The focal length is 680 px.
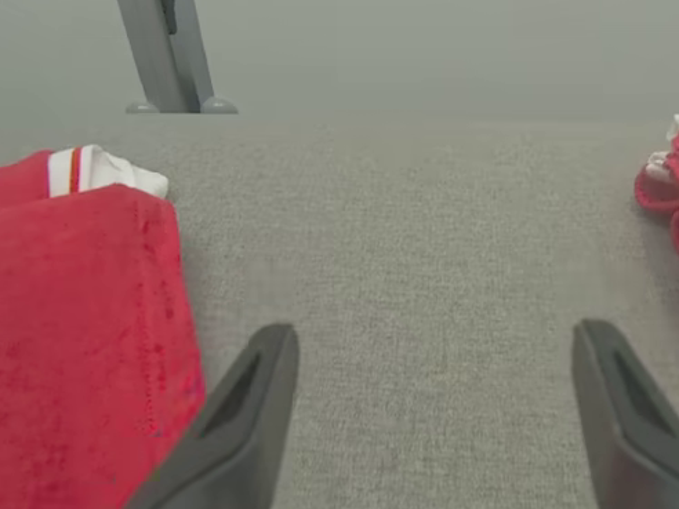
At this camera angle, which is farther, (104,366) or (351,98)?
(351,98)

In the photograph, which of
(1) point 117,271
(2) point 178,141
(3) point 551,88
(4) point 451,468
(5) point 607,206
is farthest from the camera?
(3) point 551,88

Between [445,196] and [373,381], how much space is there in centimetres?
12.4

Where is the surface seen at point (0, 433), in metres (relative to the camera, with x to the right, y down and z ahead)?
(-0.085, 0.045, 0.186)

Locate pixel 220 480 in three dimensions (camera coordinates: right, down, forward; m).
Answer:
(-0.014, 0.026, 0.083)

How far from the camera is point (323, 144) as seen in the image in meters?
0.39

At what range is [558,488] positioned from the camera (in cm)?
19.4

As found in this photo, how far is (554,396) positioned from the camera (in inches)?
8.63

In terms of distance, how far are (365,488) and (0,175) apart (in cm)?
19.9

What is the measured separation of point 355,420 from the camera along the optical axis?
0.719ft

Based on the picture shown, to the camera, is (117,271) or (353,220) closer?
(117,271)

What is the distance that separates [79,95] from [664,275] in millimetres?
660

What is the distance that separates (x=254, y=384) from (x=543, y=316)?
17.5 centimetres

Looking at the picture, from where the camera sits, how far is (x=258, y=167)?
36.3 cm

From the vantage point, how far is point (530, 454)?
20.4 centimetres

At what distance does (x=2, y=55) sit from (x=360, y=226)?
0.59 m

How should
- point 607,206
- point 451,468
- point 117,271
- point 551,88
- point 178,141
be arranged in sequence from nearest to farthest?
1. point 451,468
2. point 117,271
3. point 607,206
4. point 178,141
5. point 551,88

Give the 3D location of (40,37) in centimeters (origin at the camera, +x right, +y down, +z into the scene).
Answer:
(-29.9, -21.8, 72.0)

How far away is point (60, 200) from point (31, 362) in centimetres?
7.2

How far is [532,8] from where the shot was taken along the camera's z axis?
62.1 cm

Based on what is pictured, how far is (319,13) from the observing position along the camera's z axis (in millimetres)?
662

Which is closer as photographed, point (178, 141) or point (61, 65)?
point (178, 141)

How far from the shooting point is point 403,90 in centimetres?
69.6
